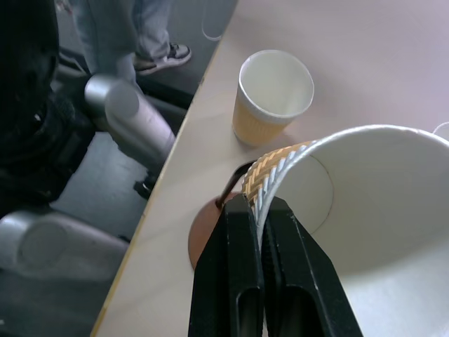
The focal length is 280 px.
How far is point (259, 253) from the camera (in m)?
0.064
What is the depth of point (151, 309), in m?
0.263
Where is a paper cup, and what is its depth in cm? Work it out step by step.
Pixel: (275, 93)
Edge pixels: (267, 141), (281, 51)
Apparent span = sqrt((281 - 267)^2 + (141 - 51)^2) = 91 px
Real span ≈ 9.4 cm
Distance = focal length * real span / apparent span = 280 * 9.4 / 91 = 28.9 cm
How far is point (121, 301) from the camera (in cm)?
26.1
